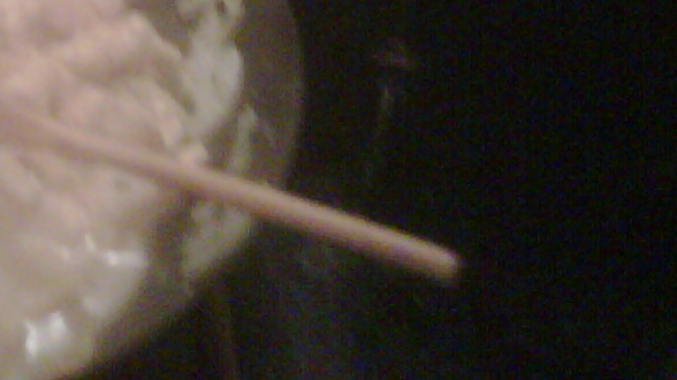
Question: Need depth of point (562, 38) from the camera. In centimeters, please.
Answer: About 72.3 centimeters from the camera.

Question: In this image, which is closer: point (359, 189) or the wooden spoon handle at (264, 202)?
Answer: That would be the wooden spoon handle at (264, 202).

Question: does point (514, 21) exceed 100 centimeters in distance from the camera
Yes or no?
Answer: no

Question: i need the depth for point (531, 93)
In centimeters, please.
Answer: About 70.5 centimeters from the camera.

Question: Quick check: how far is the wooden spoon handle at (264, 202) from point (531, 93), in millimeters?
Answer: About 155 millimeters.

